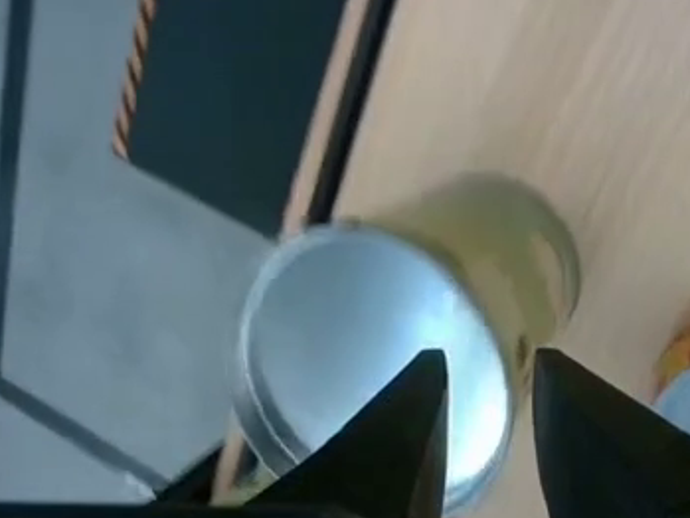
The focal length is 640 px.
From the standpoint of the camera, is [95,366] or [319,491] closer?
[319,491]

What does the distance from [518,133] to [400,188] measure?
0.046 m

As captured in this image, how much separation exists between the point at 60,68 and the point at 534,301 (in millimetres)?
1497

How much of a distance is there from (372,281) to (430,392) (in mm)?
45

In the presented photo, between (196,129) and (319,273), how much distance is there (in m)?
1.222

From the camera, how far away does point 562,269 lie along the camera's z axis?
7.50 inches

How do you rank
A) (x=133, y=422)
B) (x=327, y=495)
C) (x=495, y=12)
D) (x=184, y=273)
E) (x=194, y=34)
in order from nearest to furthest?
(x=327, y=495)
(x=495, y=12)
(x=194, y=34)
(x=184, y=273)
(x=133, y=422)

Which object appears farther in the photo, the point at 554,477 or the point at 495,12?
the point at 495,12

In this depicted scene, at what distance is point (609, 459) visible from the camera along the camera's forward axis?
67mm

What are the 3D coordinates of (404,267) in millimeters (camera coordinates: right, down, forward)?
(12, 2, 124)

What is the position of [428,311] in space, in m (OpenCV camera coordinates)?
(0.017, 0.010, 0.124)

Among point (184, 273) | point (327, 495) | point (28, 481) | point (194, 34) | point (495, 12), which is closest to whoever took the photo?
point (327, 495)

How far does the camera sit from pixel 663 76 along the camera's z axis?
0.176 metres

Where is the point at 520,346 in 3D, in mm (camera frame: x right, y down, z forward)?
(36, 18, 129)

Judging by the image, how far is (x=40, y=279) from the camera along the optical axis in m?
1.601

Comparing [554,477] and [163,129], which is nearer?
[554,477]

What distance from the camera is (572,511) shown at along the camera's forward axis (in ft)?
0.261

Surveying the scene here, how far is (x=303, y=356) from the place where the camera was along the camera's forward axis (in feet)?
0.462

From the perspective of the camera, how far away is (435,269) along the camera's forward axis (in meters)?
0.121

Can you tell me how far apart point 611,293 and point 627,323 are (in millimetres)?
11

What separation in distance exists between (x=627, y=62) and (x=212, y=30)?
1.150m

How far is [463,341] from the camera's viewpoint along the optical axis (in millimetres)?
120

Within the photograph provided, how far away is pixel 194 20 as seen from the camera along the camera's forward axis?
1237 millimetres
